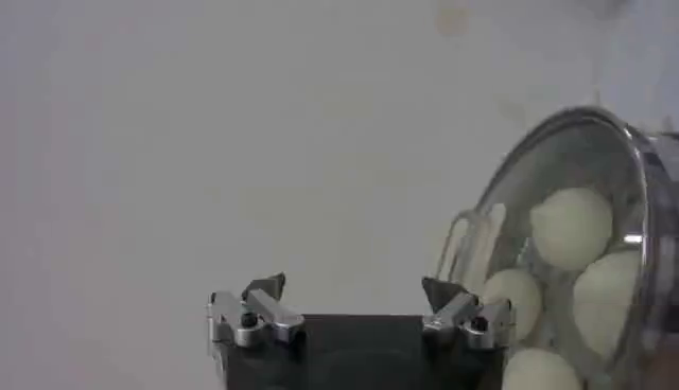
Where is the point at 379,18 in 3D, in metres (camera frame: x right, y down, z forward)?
(0.082, -0.347, 0.681)

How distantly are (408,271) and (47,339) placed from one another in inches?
25.90

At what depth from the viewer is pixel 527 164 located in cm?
37.0

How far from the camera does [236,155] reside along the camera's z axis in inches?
26.06

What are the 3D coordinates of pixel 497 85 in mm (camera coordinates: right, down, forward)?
(309, -213, 673)

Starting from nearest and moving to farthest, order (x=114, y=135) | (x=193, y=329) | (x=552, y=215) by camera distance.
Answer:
1. (x=552, y=215)
2. (x=193, y=329)
3. (x=114, y=135)

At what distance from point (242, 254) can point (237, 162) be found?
172 mm

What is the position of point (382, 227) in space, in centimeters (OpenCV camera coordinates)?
(8.3, 5.8, 64.4)

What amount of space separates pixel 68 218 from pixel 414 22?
75.8 centimetres

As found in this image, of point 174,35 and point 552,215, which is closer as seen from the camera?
point 552,215

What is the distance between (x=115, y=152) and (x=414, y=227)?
58.9cm

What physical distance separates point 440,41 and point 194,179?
540 millimetres

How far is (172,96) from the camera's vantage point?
687 mm

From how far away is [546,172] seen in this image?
0.357 m

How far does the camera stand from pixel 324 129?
662mm

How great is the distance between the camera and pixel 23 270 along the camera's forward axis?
2.089 ft

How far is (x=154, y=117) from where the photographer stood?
0.681 metres

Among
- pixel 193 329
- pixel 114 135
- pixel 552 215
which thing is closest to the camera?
pixel 552 215

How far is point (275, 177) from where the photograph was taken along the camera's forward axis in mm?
654

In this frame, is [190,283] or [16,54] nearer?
[190,283]

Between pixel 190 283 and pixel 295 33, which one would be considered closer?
pixel 190 283

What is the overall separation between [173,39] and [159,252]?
1.393 ft

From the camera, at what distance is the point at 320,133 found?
66.2cm
